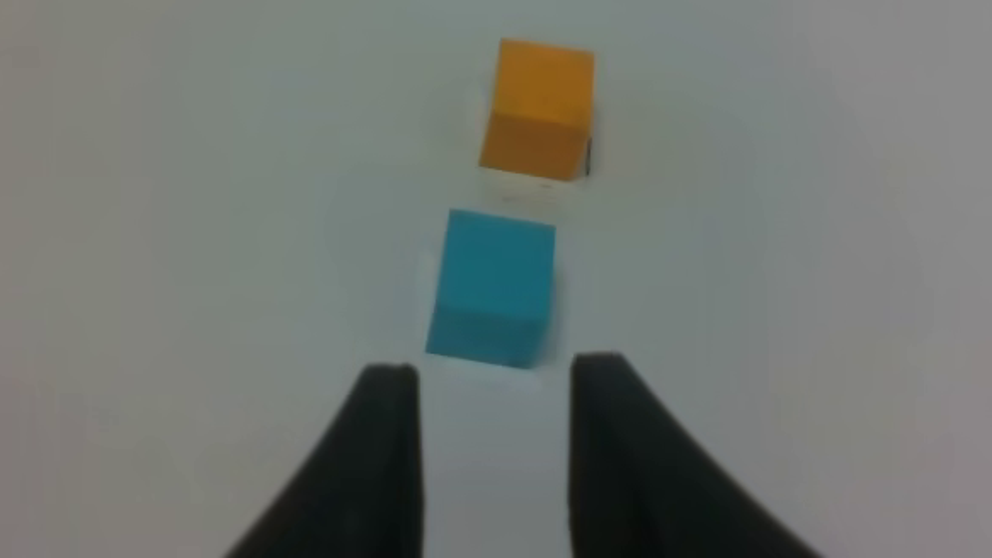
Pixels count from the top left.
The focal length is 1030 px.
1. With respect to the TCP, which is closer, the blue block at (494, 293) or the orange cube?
The blue block
